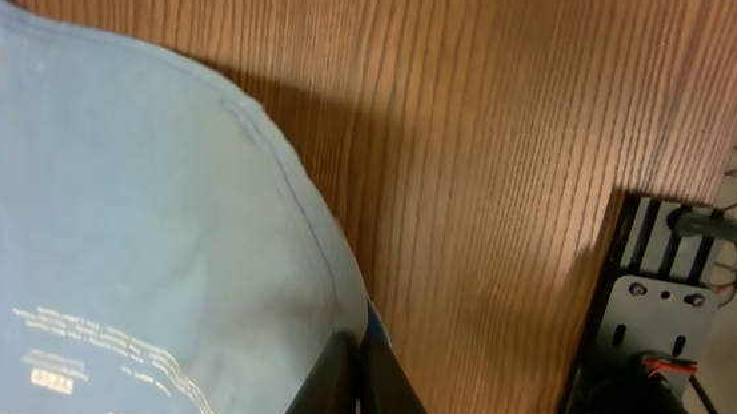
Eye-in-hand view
Input: How much more distant from the viewpoint is the spot at pixel x=177, y=402 than the spot at pixel x=649, y=131, in centimetres? Return JSON.
Output: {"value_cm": 8.5}
Input: How much more distant from the viewpoint is the spot at pixel x=73, y=392 than the spot at pixel x=329, y=181, in centimetres? Return JSON.
Output: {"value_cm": 7.1}
Input: depth of the black mount at x=660, y=309
Give it in centimetres. Return JSON.
Output: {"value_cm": 30.6}
Input: What's the camera depth reading for the spot at pixel x=544, y=131, in centimetres? Return JSON.
Output: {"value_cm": 30.2}
Input: From the camera, how far is the spot at pixel x=553, y=79, in centimetres? Return JSON.
Output: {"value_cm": 29.3}
Input: Where along the depth axis is the spot at pixel x=612, y=273, counting from the camera, in centimetres? Return JSON.
Output: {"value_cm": 31.3}
